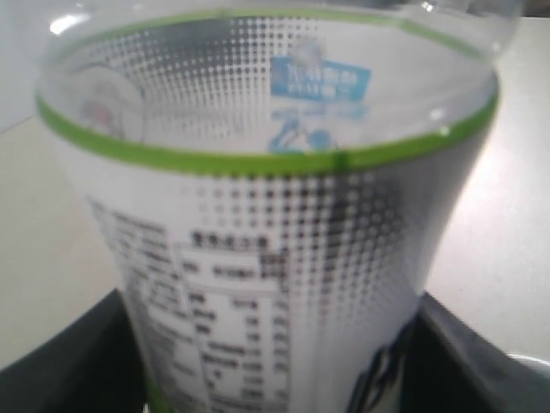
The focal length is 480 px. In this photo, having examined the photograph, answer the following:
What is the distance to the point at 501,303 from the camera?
0.669ft

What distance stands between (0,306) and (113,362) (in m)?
0.166

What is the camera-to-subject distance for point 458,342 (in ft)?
0.288

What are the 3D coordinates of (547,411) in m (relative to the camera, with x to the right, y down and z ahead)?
(0.037, 0.028, 0.067)

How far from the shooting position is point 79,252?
25.2cm

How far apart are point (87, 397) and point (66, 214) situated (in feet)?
0.737

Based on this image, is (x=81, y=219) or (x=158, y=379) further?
(x=81, y=219)

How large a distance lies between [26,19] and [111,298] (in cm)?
34.5

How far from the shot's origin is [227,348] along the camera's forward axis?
0.069 meters

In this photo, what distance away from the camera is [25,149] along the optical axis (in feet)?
1.166

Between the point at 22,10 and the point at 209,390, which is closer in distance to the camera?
the point at 209,390

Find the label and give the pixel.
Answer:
[273,263]

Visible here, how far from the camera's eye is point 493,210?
257 millimetres

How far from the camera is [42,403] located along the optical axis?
0.066 m

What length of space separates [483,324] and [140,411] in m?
0.143

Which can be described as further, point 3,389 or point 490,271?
point 490,271

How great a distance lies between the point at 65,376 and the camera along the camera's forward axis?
0.074 meters

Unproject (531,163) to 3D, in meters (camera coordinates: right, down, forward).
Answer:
(0.155, -0.026, 0.294)
